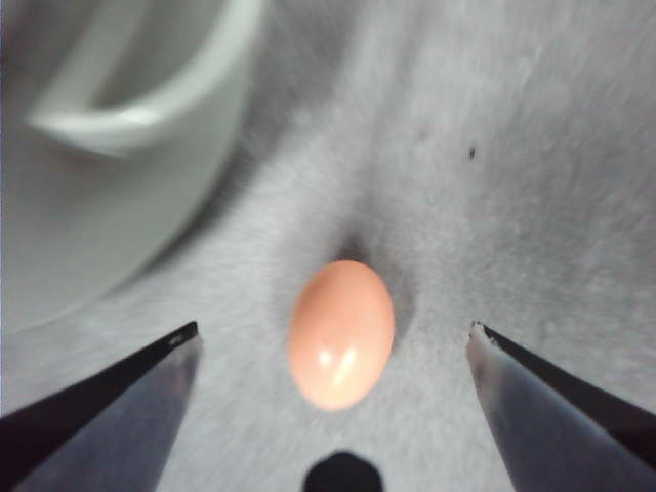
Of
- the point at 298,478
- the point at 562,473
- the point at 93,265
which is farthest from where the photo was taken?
the point at 298,478

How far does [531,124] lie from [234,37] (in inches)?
6.30

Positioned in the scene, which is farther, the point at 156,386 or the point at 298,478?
the point at 298,478

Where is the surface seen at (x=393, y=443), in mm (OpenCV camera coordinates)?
(25, 88, 205)

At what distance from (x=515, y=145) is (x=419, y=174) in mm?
46

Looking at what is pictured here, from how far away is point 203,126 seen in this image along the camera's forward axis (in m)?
0.17

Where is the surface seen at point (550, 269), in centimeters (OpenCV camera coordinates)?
(9.6, 1.1, 20.8)

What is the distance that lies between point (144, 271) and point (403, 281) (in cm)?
12.5

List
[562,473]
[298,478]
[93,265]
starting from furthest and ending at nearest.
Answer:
1. [298,478]
2. [93,265]
3. [562,473]

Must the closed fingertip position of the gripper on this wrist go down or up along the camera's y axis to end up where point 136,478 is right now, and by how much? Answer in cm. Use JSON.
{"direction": "down", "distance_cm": 2.3}

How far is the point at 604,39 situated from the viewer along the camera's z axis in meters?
0.22

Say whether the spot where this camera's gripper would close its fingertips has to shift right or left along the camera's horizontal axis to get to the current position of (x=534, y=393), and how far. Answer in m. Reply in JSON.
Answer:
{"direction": "right", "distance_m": 0.042}

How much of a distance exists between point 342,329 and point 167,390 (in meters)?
0.07

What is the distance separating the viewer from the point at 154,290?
0.735 feet

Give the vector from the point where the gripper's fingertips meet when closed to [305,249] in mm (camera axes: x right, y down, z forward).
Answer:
(-14, -23, 85)

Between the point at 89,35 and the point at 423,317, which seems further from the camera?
the point at 423,317

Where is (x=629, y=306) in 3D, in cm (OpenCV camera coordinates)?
(12.9, 2.7, 20.3)

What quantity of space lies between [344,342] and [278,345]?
5.8 centimetres

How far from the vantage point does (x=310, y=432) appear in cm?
21.0

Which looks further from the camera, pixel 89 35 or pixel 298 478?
pixel 298 478

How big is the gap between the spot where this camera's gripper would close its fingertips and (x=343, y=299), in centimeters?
4.0

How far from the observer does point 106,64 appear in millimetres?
111

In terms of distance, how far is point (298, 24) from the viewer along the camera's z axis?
0.23m

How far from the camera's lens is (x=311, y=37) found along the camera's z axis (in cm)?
23.1

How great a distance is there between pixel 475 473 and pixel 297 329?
0.10m

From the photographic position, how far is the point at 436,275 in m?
0.21

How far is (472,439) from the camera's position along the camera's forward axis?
0.665 feet
